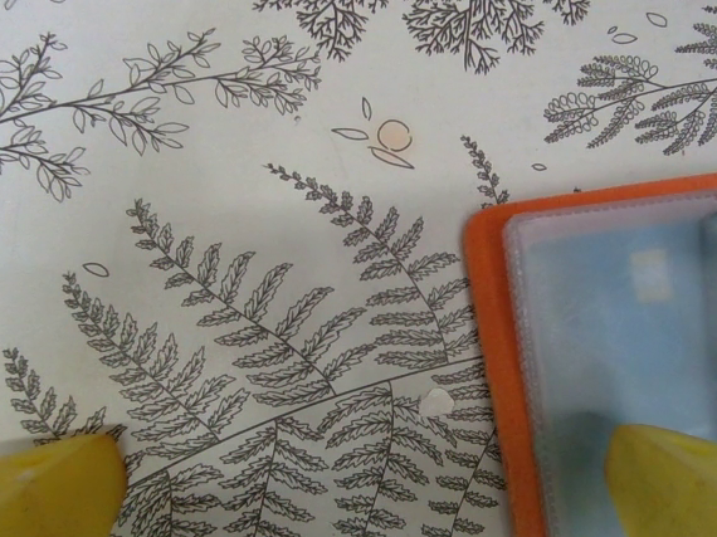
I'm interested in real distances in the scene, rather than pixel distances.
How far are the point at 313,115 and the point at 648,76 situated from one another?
81mm

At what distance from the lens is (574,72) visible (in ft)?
0.377

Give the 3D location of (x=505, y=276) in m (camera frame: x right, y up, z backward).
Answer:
(0.031, -0.002, -0.103)

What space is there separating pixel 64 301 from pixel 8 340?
0.042ft

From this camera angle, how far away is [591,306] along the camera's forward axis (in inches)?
4.07

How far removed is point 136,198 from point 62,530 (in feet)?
0.201

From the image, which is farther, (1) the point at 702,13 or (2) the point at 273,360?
(1) the point at 702,13

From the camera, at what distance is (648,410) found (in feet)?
0.342

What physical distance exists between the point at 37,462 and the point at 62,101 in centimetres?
7.1

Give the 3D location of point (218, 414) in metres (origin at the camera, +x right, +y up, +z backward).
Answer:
(-0.028, -0.029, -0.097)

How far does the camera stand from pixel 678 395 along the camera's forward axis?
105 millimetres

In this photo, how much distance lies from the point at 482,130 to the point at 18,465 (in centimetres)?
10.9

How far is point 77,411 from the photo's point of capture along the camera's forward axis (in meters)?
0.094

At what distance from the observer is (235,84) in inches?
4.14

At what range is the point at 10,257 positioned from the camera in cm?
9.6

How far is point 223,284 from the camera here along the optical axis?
100mm

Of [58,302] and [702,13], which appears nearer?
[58,302]

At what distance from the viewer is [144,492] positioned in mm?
94

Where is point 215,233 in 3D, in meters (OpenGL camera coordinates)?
(-0.030, 0.007, -0.101)

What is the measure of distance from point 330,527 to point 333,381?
2.9 centimetres
